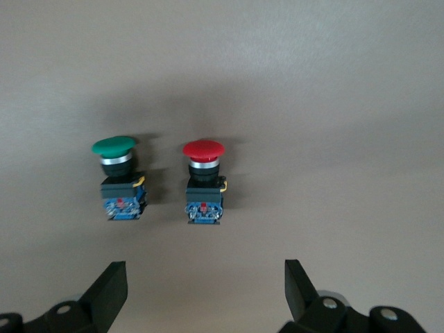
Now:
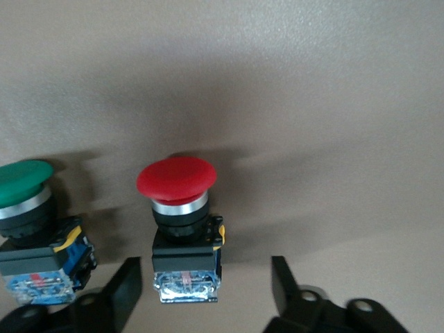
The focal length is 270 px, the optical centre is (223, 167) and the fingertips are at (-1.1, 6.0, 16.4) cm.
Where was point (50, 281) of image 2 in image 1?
[127, 203]
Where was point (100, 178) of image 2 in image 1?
[157, 150]
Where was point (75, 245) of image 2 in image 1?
[140, 187]
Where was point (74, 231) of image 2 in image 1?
[142, 178]
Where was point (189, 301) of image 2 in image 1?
[204, 222]
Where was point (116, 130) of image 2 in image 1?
[170, 122]
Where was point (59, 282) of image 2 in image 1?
[132, 205]
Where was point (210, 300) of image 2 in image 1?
[216, 223]
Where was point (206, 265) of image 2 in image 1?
[215, 200]
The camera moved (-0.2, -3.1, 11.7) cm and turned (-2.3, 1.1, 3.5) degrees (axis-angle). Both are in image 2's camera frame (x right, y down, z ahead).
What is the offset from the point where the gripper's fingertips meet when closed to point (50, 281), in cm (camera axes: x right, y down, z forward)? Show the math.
In image 1: (127, 203)
Lens distortion: small
Corrected for the turn = (127, 203) rotated by (2.3, -1.1, -3.5) degrees = (124, 198)
Disparity in y = 198 - 281 = -83 px
Pixels from centre = 198 - 167 = 31 px
Depth = (focal length × move down - pixels from centre × move ahead) / disparity = (270 × (-3.1) - 31 × 11.7) / (-83) = (-837 - 362.7) / (-83) = -1199.7 / (-83) = 14.5 cm
Right of the camera ≈ -9.5 cm
Down from the camera ≈ 6.2 cm
From the fingertips = (right, down, depth) - fingertips = (-9.5, 6.2, 14.5) - (-1.1, 6.0, 16.4) = (-8.4, 0.2, -1.9) cm
Is that point where the fingertips would close? no
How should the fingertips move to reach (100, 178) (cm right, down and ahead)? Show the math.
In image 1: (157, 150)
Lens distortion: small
Corrected for the turn = (157, 150) rotated by (2.3, -1.1, -3.5) degrees = (150, 143)
Disparity in x = 150 - 100 = 50 px
Pixels from centre = 150 - 223 = -73 px
Depth = (focal length × move right - pixels from centre × move ahead) / disparity = (270 × (-0.2) - (-73) × 11.7) / 50 = (-54 - (-854.1)) / 50 = 800.1 / 50 = 16.0 cm
Right of the camera = (x - centre x) × depth / focal length = (100 - 223) × 16.0 / 270 = -7.3 cm
Down from the camera = (y - centre y) × depth / focal length = (178 - 167) × 16.0 / 270 = 0.7 cm
From the fingertips = (right, down, depth) - fingertips = (-7.3, 0.7, 16.0) - (-1.1, 6.0, 16.4) = (-6.2, -5.3, -0.4) cm
Is that point where the fingertips would close? no
